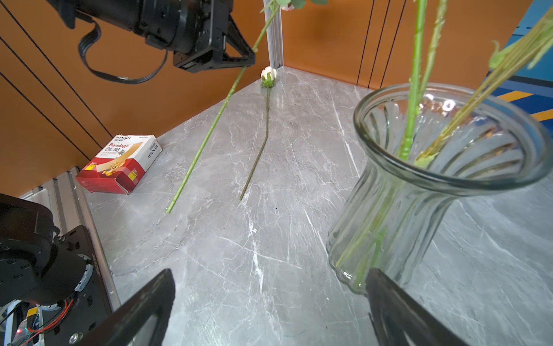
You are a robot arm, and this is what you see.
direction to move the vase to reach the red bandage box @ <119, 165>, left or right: left
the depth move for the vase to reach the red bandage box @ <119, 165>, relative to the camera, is farther
